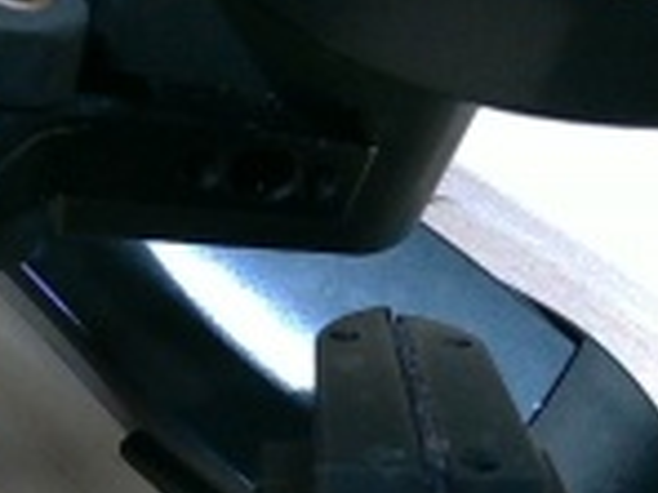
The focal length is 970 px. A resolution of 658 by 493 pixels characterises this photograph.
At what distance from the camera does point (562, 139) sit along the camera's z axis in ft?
0.54

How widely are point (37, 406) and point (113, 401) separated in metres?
0.01

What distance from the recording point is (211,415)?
0.372ft

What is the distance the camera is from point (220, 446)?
4.39 inches

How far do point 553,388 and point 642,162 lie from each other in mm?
61

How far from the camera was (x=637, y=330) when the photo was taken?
5.57 inches

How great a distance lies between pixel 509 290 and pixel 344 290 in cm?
2.1

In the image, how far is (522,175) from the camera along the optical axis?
0.519ft

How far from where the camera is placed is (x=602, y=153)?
16.2cm

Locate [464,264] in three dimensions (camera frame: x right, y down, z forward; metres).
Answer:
(0.018, 0.003, 0.127)

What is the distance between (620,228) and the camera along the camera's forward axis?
0.501 ft

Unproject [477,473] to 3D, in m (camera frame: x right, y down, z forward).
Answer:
(0.013, 0.020, 0.085)

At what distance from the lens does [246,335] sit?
11.7 centimetres

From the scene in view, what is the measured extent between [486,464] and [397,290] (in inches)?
1.60

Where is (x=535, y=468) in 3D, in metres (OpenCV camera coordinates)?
(0.018, 0.020, 0.085)

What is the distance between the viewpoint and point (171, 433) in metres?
0.12
